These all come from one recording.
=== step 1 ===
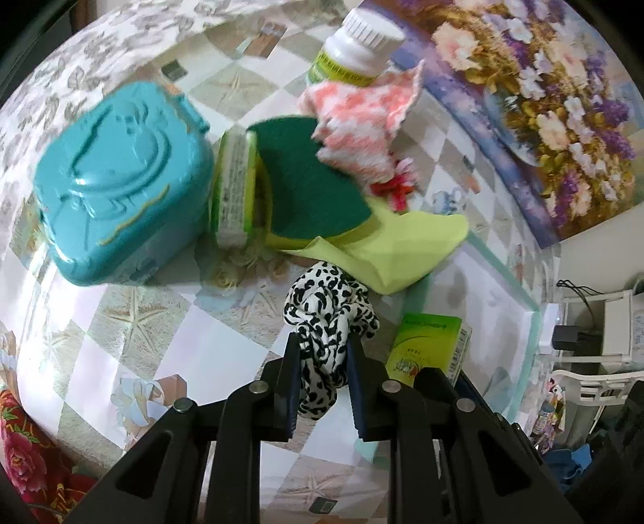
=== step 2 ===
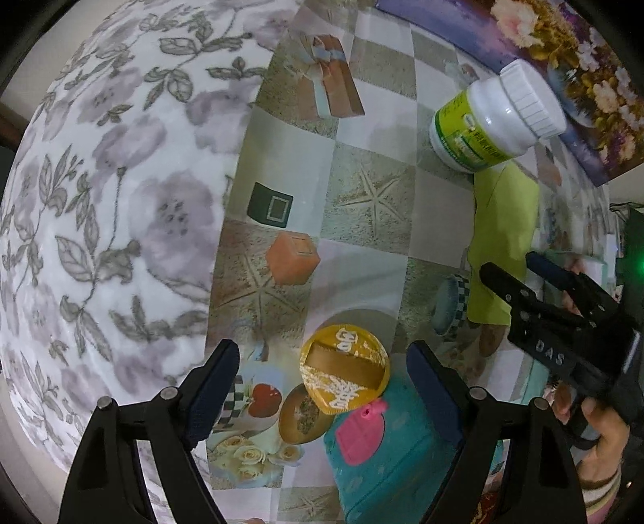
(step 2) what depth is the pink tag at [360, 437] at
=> about 115 millimeters
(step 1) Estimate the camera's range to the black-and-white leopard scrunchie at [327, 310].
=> about 121 millimeters
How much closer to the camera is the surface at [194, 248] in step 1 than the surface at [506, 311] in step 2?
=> 31 millimeters
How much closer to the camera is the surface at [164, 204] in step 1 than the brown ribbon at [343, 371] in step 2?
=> 57 millimeters
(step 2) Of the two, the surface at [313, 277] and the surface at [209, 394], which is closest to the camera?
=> the surface at [209, 394]
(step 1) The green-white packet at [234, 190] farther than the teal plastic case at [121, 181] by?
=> about 57 millimeters
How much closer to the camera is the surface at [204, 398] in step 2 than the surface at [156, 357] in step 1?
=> 59 millimeters
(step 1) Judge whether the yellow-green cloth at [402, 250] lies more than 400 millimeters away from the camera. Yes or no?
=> no
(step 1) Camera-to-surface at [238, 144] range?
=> about 120 millimeters
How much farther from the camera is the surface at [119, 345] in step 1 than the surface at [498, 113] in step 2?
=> 31 millimeters
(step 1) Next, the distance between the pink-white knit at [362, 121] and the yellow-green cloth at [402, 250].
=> about 106 millimeters
